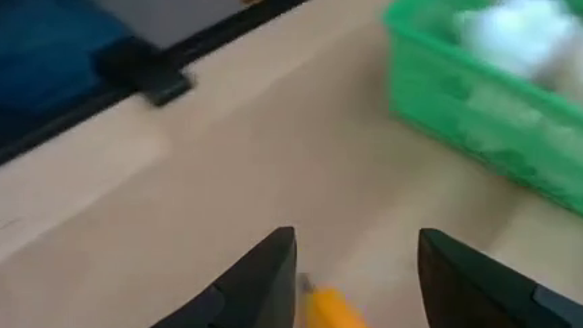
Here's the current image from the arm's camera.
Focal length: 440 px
Query: Along the hand's own axes, what displacement gets it to the green basket located at (556, 130)? (in inches) Leave out the unit. Count right and up and forward as positive.
Result: 3.4, 0.4, 3.0
